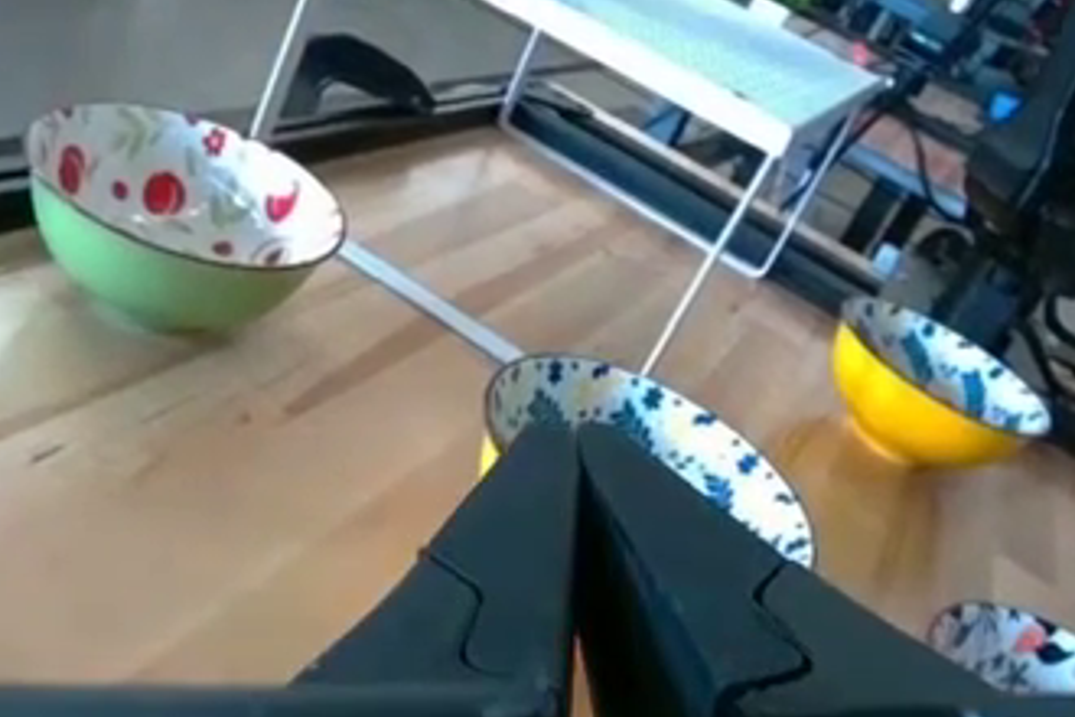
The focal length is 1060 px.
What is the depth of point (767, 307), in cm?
70.1
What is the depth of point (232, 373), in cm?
39.5
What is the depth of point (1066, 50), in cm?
63.8
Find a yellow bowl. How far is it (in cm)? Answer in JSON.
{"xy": [949, 412], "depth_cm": 51.9}
